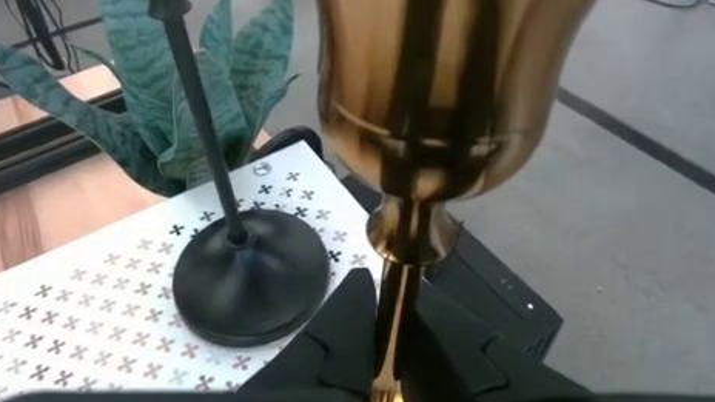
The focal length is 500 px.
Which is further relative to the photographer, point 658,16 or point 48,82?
point 658,16

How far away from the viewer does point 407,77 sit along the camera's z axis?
6.8cm

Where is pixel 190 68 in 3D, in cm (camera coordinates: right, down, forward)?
(-4.8, -3.8, 14.1)

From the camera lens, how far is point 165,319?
20.5cm

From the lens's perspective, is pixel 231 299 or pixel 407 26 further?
pixel 231 299

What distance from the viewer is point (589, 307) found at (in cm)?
132.3

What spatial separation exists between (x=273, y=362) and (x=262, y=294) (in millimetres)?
136

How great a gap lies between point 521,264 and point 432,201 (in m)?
1.43

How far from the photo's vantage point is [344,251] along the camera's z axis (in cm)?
22.4

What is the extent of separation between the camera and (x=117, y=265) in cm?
22.5

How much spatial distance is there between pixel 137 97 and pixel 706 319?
146.1cm

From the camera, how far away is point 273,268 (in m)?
0.20

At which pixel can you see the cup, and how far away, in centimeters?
(459, 34), 6.3 centimeters

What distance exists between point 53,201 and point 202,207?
0.32 meters

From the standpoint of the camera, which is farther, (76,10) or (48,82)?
(76,10)

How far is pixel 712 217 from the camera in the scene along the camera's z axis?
1500mm

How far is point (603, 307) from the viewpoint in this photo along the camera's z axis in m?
1.32

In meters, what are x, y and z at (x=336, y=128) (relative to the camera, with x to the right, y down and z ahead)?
(-0.003, -0.011, 0.079)
